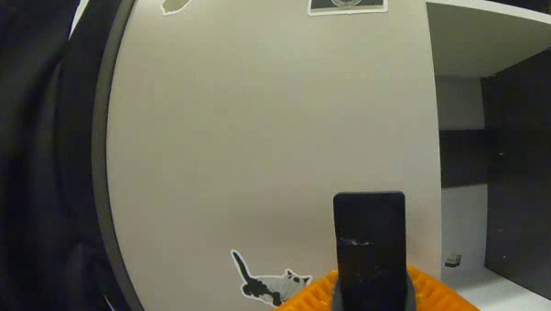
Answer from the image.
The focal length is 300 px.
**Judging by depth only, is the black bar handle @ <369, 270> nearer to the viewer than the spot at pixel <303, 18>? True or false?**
True

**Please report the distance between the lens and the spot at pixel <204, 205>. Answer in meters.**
Roughly 0.183 meters

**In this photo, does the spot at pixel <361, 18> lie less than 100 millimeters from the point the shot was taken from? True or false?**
False

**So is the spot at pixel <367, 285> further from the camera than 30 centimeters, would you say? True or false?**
False

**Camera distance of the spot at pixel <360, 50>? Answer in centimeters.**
Roughly 16.6 centimeters

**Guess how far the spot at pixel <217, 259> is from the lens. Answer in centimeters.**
Roughly 18.3 centimeters

